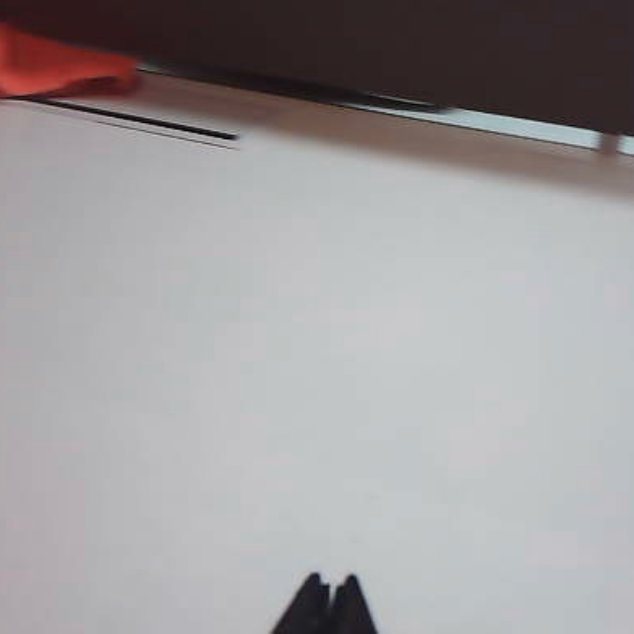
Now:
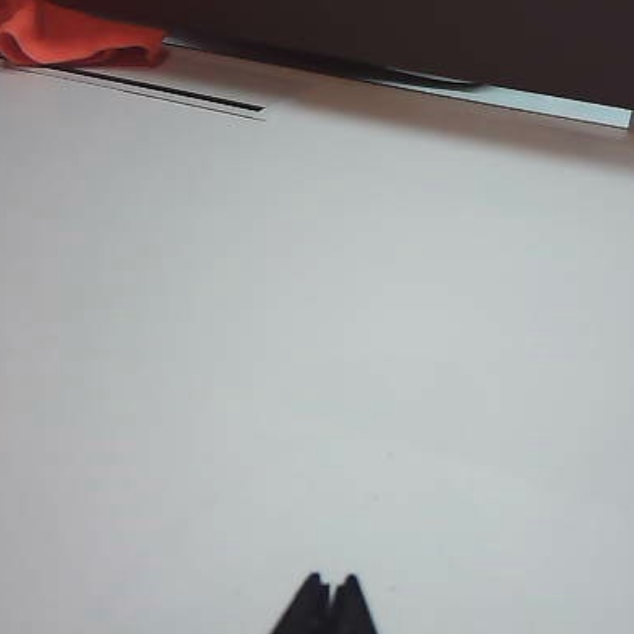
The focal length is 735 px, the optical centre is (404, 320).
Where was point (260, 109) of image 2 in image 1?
[235, 138]
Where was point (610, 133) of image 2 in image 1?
[578, 154]
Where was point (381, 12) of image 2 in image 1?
[353, 38]
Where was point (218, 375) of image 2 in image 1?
[202, 419]
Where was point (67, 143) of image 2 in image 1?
[44, 180]
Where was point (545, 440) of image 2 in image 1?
[521, 473]
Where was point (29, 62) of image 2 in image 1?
[2, 94]
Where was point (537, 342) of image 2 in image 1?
[511, 374]
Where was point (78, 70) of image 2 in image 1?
[52, 101]
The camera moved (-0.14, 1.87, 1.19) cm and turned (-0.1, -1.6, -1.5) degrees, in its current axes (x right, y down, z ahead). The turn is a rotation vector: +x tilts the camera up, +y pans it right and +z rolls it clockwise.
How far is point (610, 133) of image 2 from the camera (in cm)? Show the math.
In image 1: (578, 154)
Lens distortion: small
Without the rotation = (578, 154) rotated by (0.1, 1.6, 1.5) degrees = (604, 156)
Parallax in y = 156 − 133 = 23 px
Pixels from centre = 156 − 320 = -164 px
Depth = (focal length × move down − pixels from centre × move ahead) / parallax = (735 × 1.87 − (-164) × 1.19) / 23 = (1374.45 − (-195.16)) / 23 = 1569.61 / 23 = 68.2 cm
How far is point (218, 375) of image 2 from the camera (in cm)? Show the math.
In image 1: (202, 419)
Lens distortion: small
Without the rotation = (202, 419) rotated by (0.1, 1.6, 1.5) degrees = (221, 412)
Parallax in y = 412 − 375 = 37 px
Pixels from centre = 412 − 320 = 92 px
Depth = (focal length × move down − pixels from centre × move ahead) / parallax = (735 × 1.87 − 92 × 1.19) / 37 = (1374.45 − 109.48) / 37 = 1264.97 / 37 = 34.2 cm
